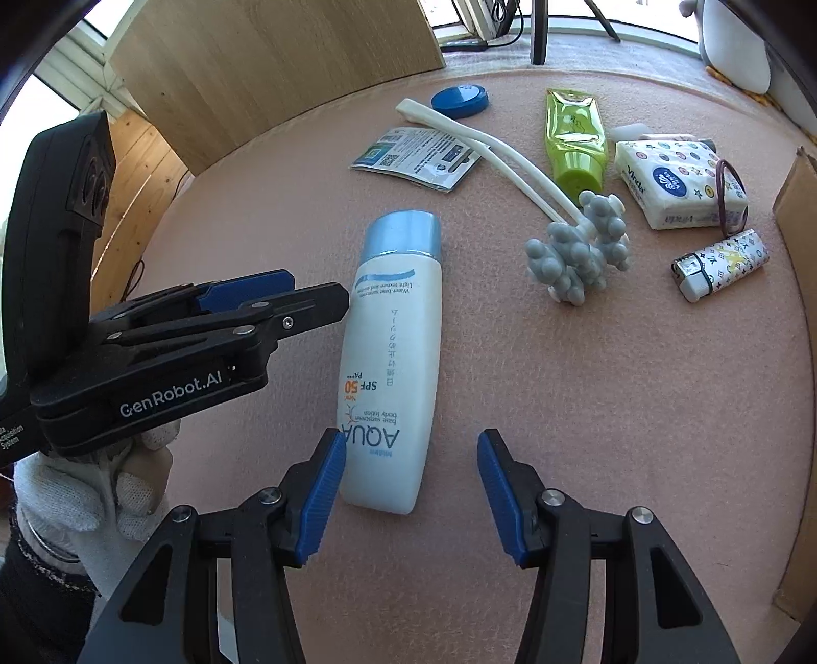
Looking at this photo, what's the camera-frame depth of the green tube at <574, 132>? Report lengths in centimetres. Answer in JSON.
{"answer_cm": 14.5}

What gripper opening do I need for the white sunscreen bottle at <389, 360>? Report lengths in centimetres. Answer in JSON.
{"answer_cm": 4.3}

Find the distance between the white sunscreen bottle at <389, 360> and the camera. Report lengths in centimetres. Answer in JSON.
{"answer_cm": 12.9}

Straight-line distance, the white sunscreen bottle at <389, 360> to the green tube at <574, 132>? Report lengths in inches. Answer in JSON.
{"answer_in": 7.3}

